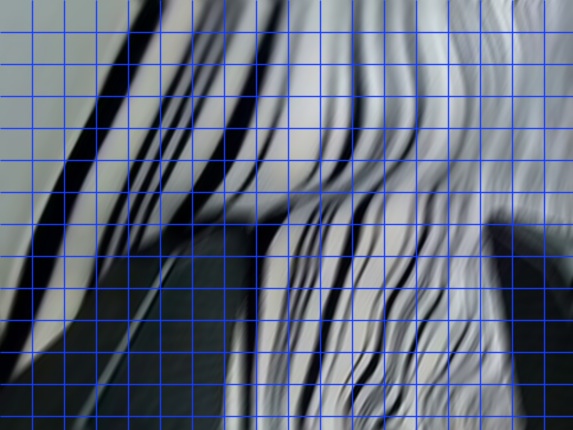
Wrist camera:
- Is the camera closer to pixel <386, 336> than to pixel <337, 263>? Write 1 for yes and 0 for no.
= 0
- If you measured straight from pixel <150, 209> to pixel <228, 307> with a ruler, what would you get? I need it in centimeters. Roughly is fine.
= 2
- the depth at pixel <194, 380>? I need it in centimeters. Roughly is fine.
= 8
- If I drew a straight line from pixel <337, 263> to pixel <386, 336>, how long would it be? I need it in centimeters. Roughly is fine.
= 4
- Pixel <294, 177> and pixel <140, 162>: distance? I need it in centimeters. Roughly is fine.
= 3
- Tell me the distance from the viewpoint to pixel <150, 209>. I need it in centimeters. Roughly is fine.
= 9
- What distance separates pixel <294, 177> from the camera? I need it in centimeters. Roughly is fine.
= 10
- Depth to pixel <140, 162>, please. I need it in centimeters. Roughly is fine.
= 8
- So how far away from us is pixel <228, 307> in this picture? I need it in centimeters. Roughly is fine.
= 9
